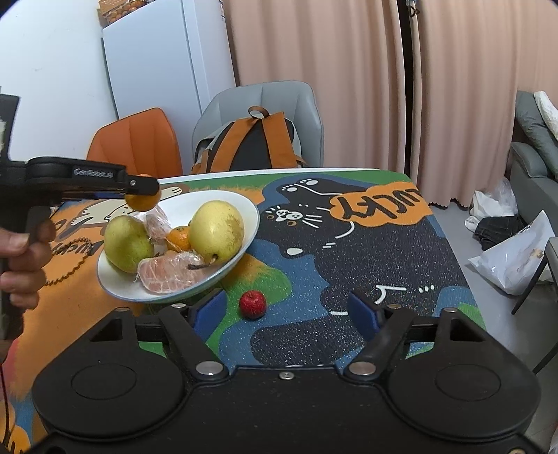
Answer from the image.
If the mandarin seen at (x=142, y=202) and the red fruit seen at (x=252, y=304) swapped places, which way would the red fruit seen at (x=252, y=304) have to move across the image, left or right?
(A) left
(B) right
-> (A) left
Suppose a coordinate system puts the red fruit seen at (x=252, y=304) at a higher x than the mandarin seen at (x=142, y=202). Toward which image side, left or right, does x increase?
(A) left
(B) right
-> (B) right
